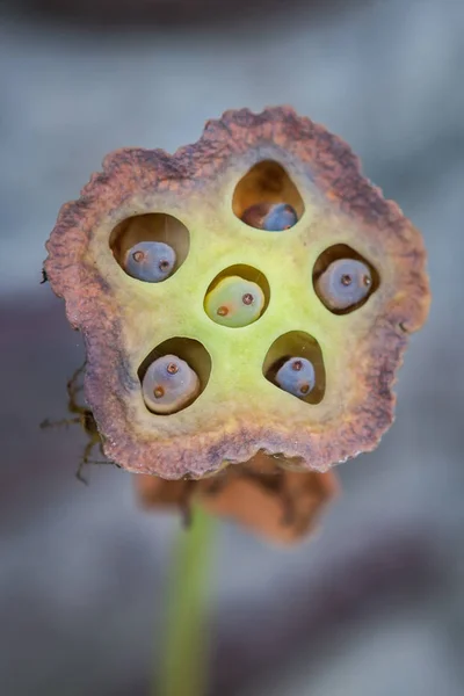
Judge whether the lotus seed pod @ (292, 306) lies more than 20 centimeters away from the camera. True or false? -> true
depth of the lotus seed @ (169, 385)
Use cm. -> 23.4
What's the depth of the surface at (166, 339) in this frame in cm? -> 24.1
